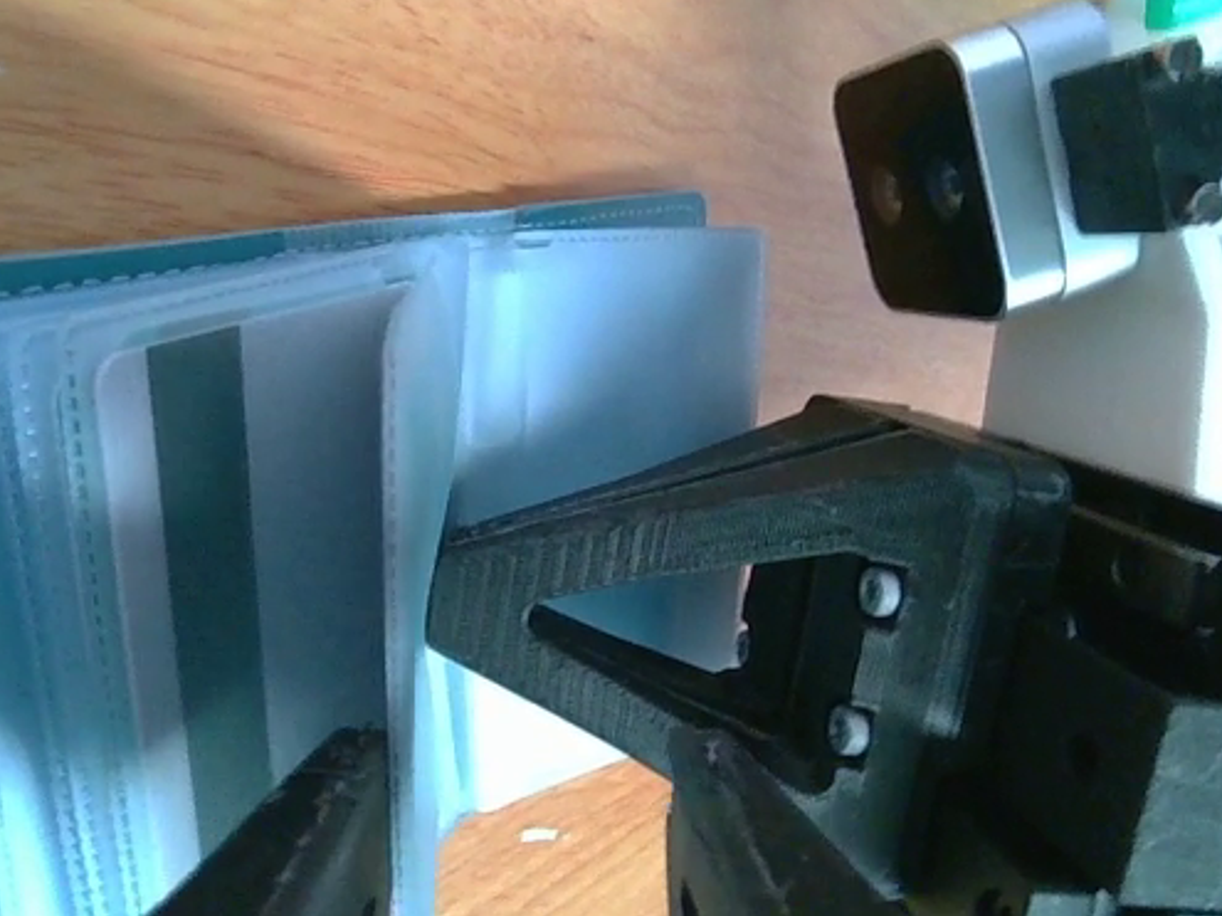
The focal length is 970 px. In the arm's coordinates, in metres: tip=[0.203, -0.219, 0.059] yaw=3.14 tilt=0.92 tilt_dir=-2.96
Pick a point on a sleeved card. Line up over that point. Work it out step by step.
Sleeved card: pixel (208, 596)
Going straight down, the gripper lands at: (253, 640)
Error right in the picture ≈ -0.005 m
Error up in the picture ≈ 0.008 m
Picture right, in the arm's axes = (cos(yaw), sin(yaw)) = (cos(3.14), sin(3.14)) = (-1.000, 0.002)
Picture up, in the arm's axes = (-sin(yaw), cos(yaw)) = (-0.002, -1.000)
Move = error right · picture right + error up · picture up = -0.005 · (-1.000, 0.002) + 0.008 · (-0.002, -1.000) = (0.005, -0.008) m
New position = tip + move = (0.203, -0.219) + (0.005, -0.008) = (0.208, -0.227) m
Distance to move = √(0.005² + (-0.008)²) = 0.009 m
Lined up before moving (within 0.02 m)? 0.009 < 0.02, so yes
